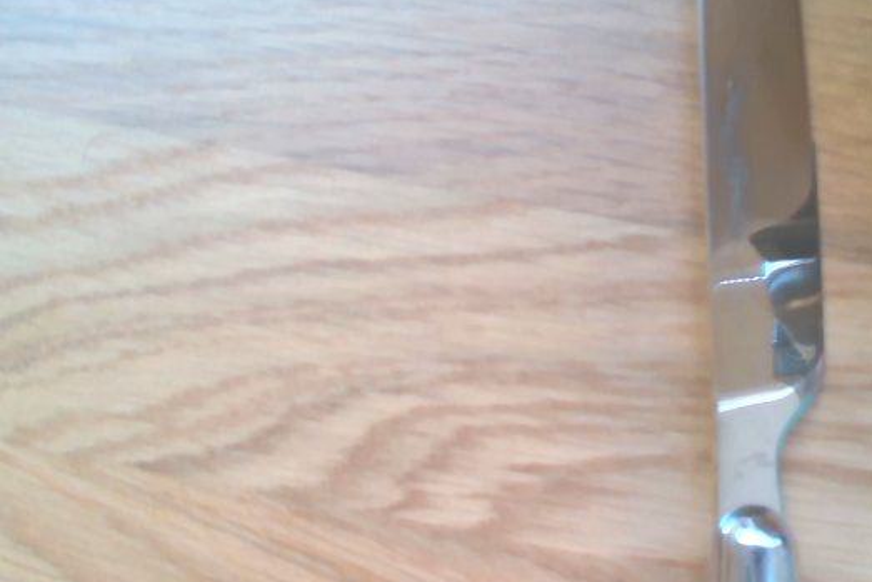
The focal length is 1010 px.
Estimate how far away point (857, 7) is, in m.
0.158
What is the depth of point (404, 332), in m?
0.157
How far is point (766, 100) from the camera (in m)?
0.156
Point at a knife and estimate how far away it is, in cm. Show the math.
Pixel: (757, 124)
Edges: (714, 342), (823, 341)
Apparent size = √((823 - 714)² + (342 - 341)²) = 109 px
Real size ≈ 1.6 cm
Depth = focal length · real size / apparent size = 1010 · 1.6 / 109 = 14.8 cm
